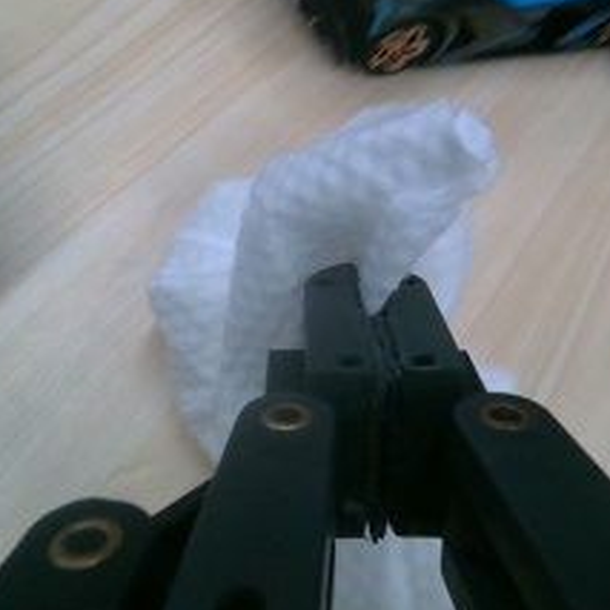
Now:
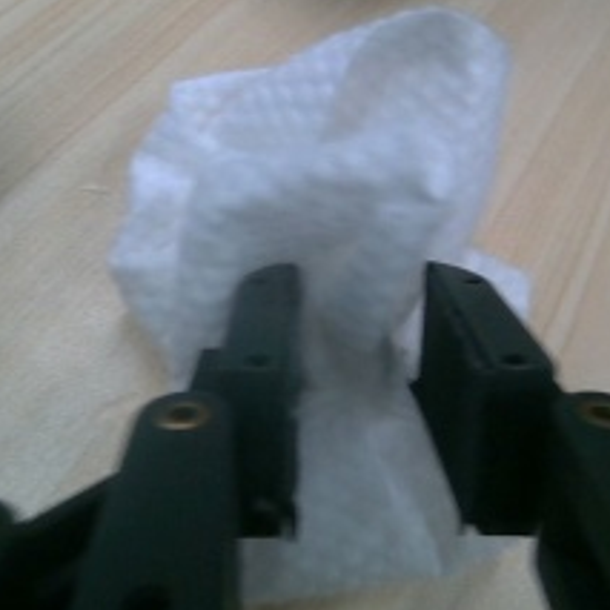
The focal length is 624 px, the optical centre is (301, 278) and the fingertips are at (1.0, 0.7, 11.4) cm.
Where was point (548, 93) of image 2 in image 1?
[539, 190]
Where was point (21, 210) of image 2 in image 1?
[57, 271]
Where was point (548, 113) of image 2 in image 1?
[537, 210]
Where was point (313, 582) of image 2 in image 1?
out of view
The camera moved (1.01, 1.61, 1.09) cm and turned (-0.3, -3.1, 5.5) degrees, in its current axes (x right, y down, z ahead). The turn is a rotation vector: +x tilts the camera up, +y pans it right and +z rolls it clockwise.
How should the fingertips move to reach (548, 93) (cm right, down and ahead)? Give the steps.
Same point in image 1: (539, 190)
Lens distortion: small
Corrected for the turn = (539, 190) rotated by (0.3, 3.1, -5.5) degrees = (569, 160)
Parallax in y = 160 − 93 = 67 px
Pixels from centre = 160 − 278 = -118 px
Depth = (focal length × move down − pixels from centre × move ahead) ÷ parallax = (624 × 1.61 − (-118) × 1.09) ÷ 67 = (1004.64 − (-128.62)) ÷ 67 = 1133.26 ÷ 67 = 16.9 cm
Right of the camera = (x − centre x) × depth ÷ focal length = (548 − 301) × 16.9 ÷ 624 = 6.7 cm
Down from the camera = (y − centre y) × depth ÷ focal length = (93 − 278) × 16.9 ÷ 624 = -5.0 cm
From the fingertips = (right, down, depth) − fingertips = (6.7, -5.0, 16.9) − (1.0, 0.7, 11.4) = (5.7, -5.7, 5.5) cm
Between the fingers? no
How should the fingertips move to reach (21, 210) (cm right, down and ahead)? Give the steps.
Same point in image 1: (57, 271)
Lens distortion: small
Corrected for the turn = (57, 271) rotated by (0.3, 3.1, -5.5) degrees = (95, 289)
Parallax in y = 289 − 210 = 79 px
Pixels from centre = 289 − 278 = 11 px
Depth = (focal length × move down − pixels from centre × move ahead) ÷ parallax = (624 × 1.61 − 11 × 1.09) ÷ 79 = (1004.64 − 11.99) ÷ 79 = 992.65 ÷ 79 = 12.6 cm
Right of the camera = (x − centre x) × depth ÷ focal length = (21 − 301) × 12.6 ÷ 624 = -5.7 cm
Down from the camera = (y − centre y) × depth ÷ focal length = (210 − 278) × 12.6 ÷ 624 = -1.4 cm
From the fingertips = (right, down, depth) − fingertips = (-5.7, -1.4, 12.6) − (1.0, 0.7, 11.4) = (-6.7, -2.1, 1.2) cm
Between the fingers? no
